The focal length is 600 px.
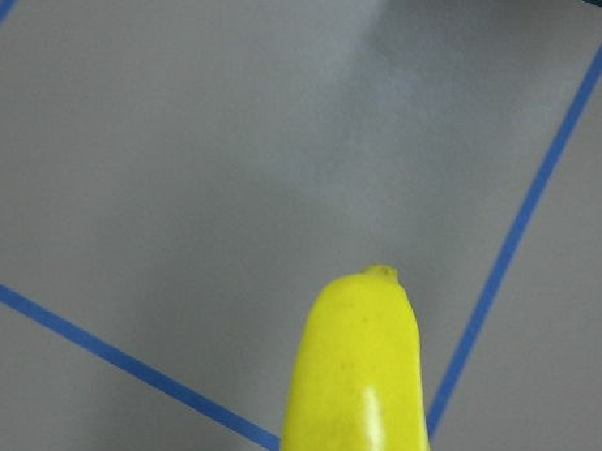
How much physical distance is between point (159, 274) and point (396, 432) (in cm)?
30.1

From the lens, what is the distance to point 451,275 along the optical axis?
43.2 centimetres

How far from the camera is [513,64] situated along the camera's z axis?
18.04 inches

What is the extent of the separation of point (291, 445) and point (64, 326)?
11.93 inches

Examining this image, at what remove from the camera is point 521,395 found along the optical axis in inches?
16.67

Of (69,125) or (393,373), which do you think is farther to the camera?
(69,125)

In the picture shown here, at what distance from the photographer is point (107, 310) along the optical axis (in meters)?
0.409

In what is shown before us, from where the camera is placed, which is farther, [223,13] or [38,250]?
[223,13]

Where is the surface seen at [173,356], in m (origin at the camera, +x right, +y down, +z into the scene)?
(-0.086, 0.089, 0.408)

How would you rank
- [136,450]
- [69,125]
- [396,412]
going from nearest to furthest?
[396,412]
[136,450]
[69,125]

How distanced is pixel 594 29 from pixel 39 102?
42.2 centimetres

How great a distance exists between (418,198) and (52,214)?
0.258 meters

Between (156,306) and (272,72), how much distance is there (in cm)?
18.8

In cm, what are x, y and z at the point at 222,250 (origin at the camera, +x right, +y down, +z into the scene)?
(-5.5, 1.8, 42.1)

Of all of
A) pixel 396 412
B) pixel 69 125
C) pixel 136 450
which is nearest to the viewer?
pixel 396 412

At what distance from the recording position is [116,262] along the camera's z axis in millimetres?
414

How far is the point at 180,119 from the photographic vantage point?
0.432 metres

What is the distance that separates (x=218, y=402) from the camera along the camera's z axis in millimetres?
407

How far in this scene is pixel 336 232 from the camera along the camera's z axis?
42.9cm

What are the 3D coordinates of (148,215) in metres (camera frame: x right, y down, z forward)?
(-0.107, -0.007, 0.420)

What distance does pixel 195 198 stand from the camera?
425 millimetres

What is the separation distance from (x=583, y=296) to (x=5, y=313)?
40.3cm
